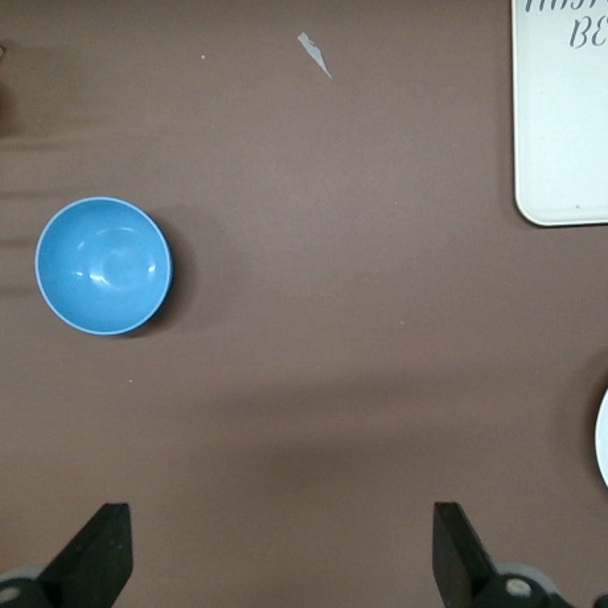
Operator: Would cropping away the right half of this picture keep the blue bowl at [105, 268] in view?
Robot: yes
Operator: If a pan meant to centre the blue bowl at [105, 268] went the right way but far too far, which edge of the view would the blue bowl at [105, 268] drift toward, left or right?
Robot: right
